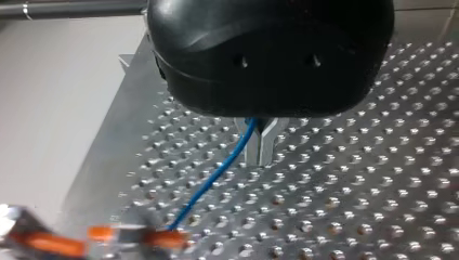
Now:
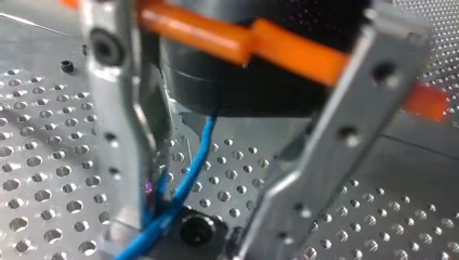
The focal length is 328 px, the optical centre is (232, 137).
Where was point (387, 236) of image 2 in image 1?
out of view
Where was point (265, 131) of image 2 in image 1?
out of view
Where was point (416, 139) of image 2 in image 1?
out of view
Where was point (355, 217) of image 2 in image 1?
out of view
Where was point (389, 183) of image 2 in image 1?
out of view
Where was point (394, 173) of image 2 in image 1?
out of view
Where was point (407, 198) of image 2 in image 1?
out of view
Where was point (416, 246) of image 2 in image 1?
out of view
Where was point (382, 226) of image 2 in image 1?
out of view
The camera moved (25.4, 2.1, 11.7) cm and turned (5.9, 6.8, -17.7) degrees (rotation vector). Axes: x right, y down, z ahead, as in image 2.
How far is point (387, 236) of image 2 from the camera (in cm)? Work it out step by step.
Match in image 1: out of view, so can't triangulate
Depth by eye ≈ 22.1 cm
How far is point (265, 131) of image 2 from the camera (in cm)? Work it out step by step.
Match in image 1: out of view, so can't triangulate
Depth by eye ≈ 27.2 cm
